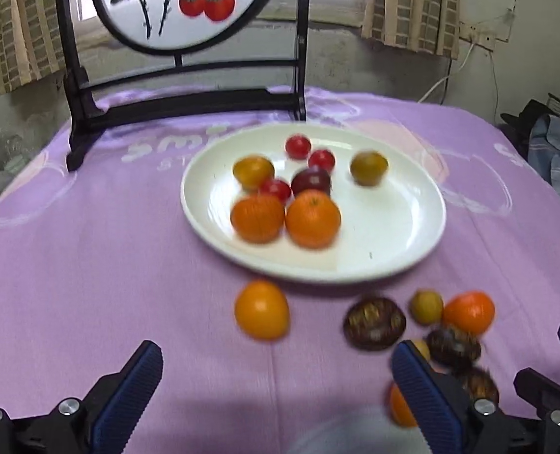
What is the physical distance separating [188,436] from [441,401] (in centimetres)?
14.7

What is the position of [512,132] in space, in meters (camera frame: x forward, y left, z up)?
(0.947, -0.967, 0.434)

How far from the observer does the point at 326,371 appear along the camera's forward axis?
0.178 metres

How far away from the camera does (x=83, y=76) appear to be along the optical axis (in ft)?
1.187

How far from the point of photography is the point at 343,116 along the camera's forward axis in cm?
46.1

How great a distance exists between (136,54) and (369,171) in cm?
97.1

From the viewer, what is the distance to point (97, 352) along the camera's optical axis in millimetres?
177

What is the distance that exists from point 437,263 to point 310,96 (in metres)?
0.394

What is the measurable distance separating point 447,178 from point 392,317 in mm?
248

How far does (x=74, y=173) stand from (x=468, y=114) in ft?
2.417

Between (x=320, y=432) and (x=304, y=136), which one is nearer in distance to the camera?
(x=320, y=432)

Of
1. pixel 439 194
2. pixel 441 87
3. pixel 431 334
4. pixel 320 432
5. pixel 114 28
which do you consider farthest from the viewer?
pixel 441 87

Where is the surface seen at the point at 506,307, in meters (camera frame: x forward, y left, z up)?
(0.212, -0.209, -0.066)

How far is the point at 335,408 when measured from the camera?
15.9 centimetres

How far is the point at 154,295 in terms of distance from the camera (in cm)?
21.6

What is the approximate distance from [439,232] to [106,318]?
0.278m

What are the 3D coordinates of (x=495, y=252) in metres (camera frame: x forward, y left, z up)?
(0.259, -0.227, -0.020)

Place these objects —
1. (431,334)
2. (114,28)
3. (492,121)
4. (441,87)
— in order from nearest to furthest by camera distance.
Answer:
(431,334), (114,28), (441,87), (492,121)

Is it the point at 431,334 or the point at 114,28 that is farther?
the point at 114,28

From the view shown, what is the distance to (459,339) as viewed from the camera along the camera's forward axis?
159 mm

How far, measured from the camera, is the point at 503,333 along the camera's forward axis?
0.193 metres

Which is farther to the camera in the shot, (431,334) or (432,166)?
(432,166)

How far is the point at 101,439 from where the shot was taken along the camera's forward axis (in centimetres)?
5.4
